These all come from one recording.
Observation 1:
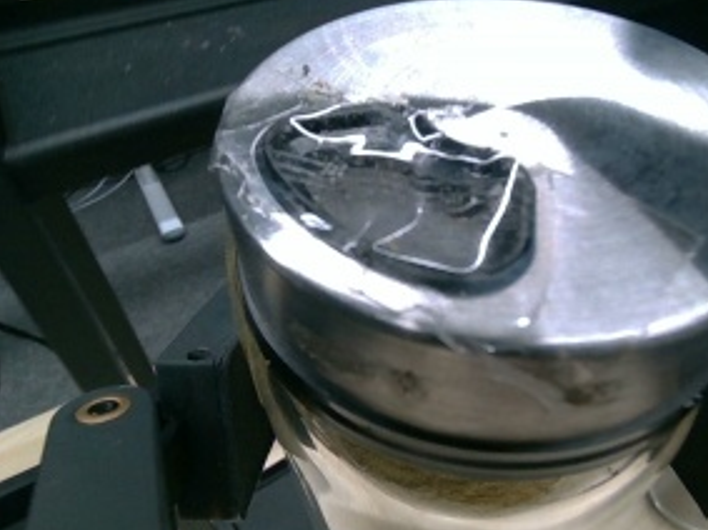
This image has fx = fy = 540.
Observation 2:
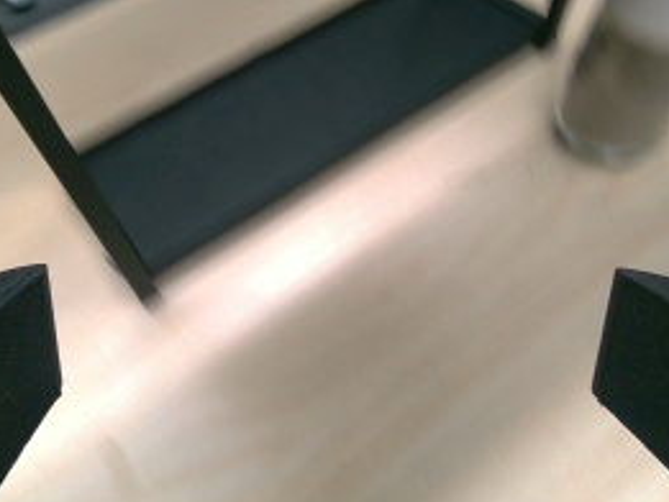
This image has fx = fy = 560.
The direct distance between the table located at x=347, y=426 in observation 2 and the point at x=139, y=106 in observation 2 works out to 24.3 cm.
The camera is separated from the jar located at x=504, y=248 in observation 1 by 5.2 cm.
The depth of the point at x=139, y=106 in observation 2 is 35.8 cm.
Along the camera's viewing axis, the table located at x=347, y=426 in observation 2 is 26.4 cm out.
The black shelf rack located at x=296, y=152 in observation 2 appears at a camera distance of 33.5 cm.
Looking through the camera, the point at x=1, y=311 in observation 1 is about 147.9 cm away.
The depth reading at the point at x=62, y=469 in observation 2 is 24.5 cm.
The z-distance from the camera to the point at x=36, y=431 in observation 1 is 41.6 cm.
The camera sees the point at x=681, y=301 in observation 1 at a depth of 4.7 cm.
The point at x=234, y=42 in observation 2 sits 39.3 cm from the camera.
